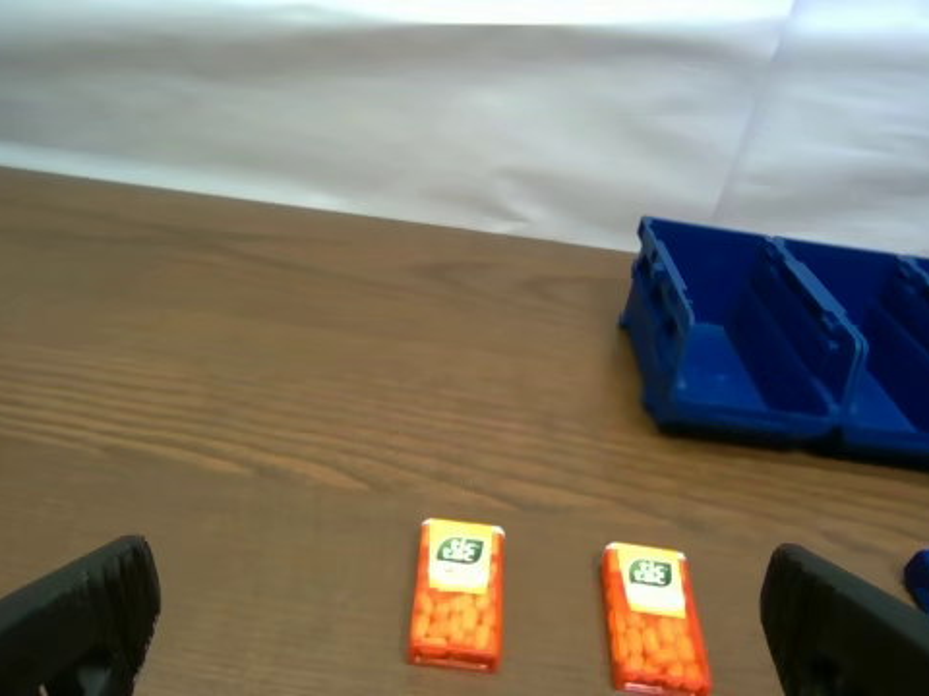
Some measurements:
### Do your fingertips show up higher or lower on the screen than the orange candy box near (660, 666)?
Higher.

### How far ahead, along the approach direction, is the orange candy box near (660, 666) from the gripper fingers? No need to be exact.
10 centimetres.

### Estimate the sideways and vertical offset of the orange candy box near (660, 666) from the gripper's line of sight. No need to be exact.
8 centimetres right and 15 centimetres down.

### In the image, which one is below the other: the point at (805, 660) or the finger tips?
The point at (805, 660).

